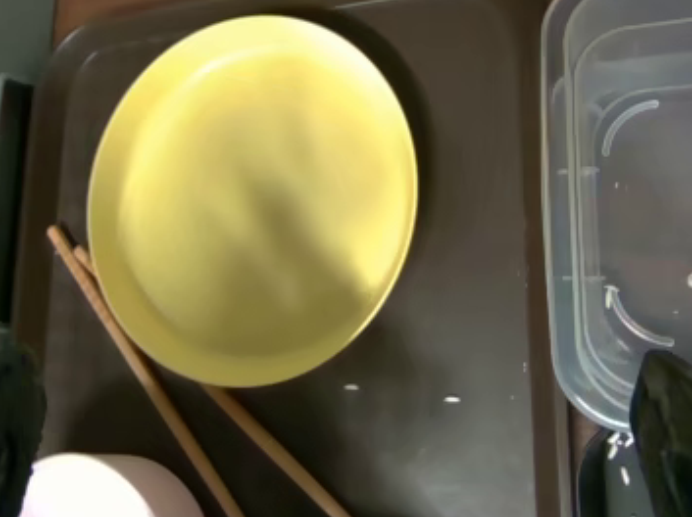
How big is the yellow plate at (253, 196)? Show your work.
Physical span ≈ 18.6 cm
Edge pixels: (252, 16), (252, 384)
Span in the image = 384 − 16 = 368 px
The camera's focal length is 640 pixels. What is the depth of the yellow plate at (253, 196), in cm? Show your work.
Depth = focal length × physical span ÷ span in the image = 640 × 18.6 ÷ 368 = 32.3 cm
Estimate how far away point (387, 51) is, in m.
0.322
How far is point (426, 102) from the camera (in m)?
0.310
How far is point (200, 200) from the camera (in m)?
0.346
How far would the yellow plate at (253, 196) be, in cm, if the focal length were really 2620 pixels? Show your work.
Depth = focal length × physical span ÷ span in the image = 2620 × 18.6 ÷ 368 = 132.4 cm
